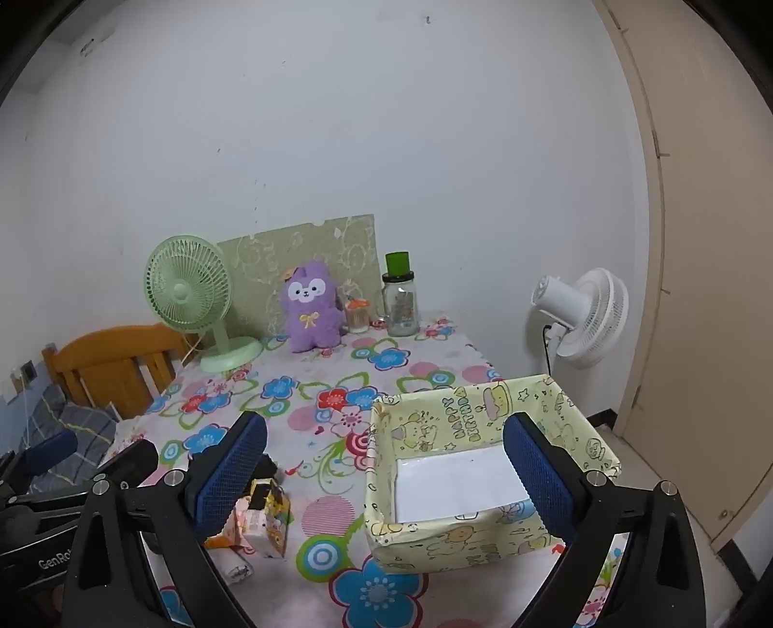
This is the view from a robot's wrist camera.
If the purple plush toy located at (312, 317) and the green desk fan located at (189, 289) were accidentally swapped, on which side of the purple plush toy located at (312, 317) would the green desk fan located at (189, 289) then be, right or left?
right
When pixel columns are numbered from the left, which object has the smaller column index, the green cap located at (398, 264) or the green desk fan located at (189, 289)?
the green desk fan
